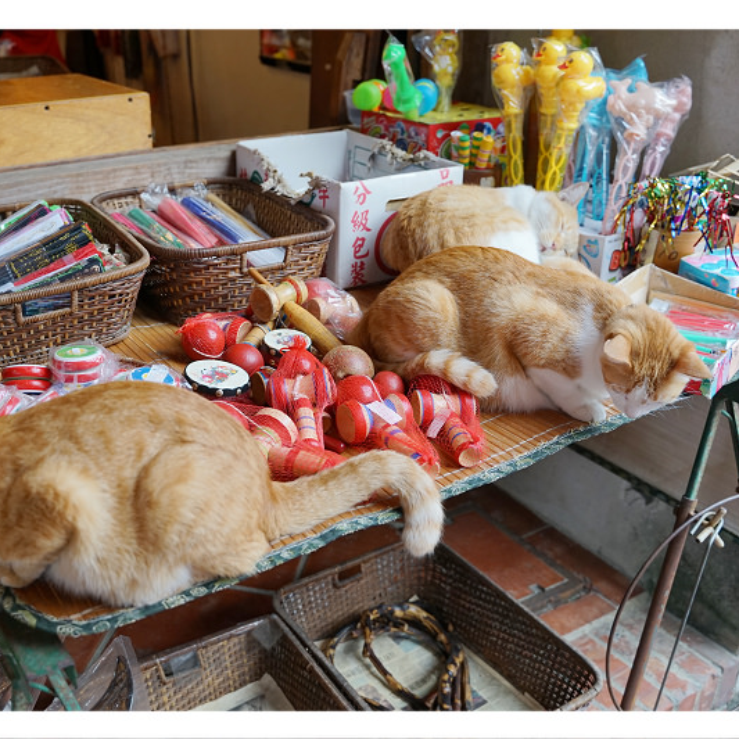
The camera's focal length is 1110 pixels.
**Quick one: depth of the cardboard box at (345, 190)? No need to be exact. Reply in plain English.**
The estimated depth of the cardboard box at (345, 190) from the camera is 72 in.

